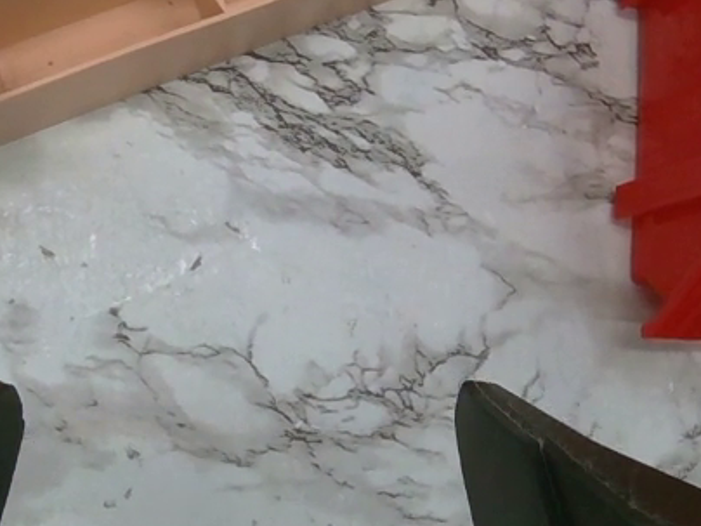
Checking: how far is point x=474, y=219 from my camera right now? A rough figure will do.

310 millimeters

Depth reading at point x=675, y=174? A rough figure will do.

286 millimeters

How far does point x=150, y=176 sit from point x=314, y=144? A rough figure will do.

65 millimeters

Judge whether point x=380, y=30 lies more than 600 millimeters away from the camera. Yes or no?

no

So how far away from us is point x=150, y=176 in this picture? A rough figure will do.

282 millimeters

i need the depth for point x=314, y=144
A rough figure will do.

299 millimeters

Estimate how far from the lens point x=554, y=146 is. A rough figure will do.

322 millimeters

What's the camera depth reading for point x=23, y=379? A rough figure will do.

264 millimeters

